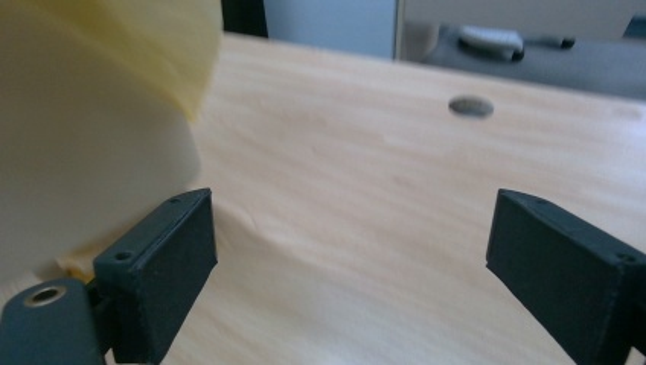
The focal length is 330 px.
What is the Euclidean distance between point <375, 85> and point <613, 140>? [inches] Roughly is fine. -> I get 10 in.
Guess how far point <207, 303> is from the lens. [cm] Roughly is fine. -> Estimated at 23 cm.
